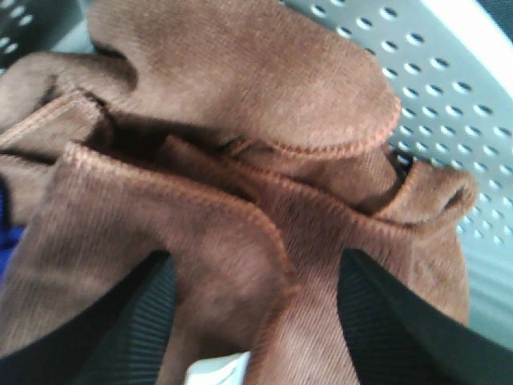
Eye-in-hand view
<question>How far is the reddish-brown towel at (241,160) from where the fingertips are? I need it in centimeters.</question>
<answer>4.5cm.</answer>
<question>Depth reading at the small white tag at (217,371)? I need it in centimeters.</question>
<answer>11.6cm.</answer>
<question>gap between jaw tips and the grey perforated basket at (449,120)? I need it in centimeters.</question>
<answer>8.0cm.</answer>
